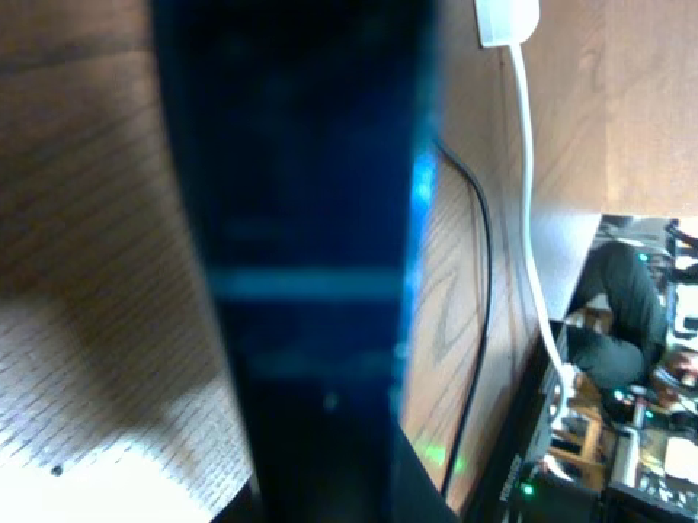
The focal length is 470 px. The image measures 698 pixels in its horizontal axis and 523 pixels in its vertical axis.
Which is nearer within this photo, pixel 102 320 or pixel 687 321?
pixel 102 320

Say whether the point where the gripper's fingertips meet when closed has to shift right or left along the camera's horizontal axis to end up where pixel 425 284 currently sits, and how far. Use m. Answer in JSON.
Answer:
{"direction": "right", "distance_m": 0.047}

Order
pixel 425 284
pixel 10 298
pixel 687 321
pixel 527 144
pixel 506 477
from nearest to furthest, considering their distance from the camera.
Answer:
pixel 10 298, pixel 425 284, pixel 527 144, pixel 506 477, pixel 687 321

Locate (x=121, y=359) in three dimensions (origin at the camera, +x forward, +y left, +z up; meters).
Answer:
(0.136, 0.066, -0.028)

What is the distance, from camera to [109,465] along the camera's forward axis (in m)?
0.136

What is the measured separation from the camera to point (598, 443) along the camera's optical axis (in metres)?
1.867

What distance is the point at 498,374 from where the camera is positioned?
0.421m

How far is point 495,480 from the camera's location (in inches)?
15.91

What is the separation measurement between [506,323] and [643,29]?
49.3 cm

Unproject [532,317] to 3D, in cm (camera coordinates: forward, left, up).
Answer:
(49.6, -19.3, -5.9)

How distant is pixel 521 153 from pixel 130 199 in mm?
353

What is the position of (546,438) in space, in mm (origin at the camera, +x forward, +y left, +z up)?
(461, -193, -173)

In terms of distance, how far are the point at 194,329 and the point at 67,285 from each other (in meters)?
0.043

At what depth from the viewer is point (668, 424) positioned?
5.337ft

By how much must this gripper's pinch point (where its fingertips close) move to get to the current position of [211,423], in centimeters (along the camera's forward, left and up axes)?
(7.0, 4.7, -2.3)

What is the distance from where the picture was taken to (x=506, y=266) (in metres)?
0.407

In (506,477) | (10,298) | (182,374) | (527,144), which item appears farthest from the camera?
(506,477)

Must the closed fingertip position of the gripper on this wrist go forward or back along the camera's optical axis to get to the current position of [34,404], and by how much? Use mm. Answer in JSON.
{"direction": "forward", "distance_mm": 23}

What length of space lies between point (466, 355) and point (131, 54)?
0.297 metres

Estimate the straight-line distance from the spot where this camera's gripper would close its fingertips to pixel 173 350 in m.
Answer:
0.078

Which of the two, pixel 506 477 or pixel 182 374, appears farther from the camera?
pixel 506 477

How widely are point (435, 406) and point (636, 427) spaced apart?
172.3cm

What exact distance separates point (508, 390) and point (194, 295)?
38.1cm

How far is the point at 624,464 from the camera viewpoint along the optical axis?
1.678 m

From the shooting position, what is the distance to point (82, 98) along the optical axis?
0.120 metres

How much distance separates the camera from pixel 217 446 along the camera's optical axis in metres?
0.168
